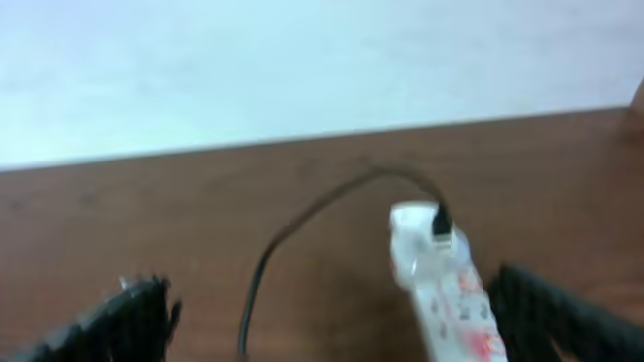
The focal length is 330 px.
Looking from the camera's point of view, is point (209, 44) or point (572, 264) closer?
point (572, 264)

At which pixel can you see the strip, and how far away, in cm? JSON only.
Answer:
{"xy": [454, 292], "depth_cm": 28.9}

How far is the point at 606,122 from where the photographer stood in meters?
0.505

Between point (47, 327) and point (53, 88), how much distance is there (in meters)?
0.354

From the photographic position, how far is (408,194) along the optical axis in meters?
0.427

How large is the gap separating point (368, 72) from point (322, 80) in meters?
0.072

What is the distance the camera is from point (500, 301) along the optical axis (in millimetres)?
88

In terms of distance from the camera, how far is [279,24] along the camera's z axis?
0.452 m

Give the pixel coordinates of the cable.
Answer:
(272, 250)

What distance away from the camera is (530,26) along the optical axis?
467 mm

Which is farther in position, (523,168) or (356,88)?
(356,88)

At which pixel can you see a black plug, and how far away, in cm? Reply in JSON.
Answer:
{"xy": [441, 223], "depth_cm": 29.1}

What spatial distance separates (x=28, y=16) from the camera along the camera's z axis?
43.2 cm

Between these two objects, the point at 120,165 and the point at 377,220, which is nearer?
the point at 377,220

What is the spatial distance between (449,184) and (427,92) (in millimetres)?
172

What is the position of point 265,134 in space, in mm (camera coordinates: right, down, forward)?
(-92, -77, 559)

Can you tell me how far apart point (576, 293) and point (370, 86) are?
0.365m

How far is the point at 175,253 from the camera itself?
0.391 m

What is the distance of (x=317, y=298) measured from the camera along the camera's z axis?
329 mm

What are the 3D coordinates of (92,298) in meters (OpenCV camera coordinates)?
(-0.250, 0.131, 0.356)
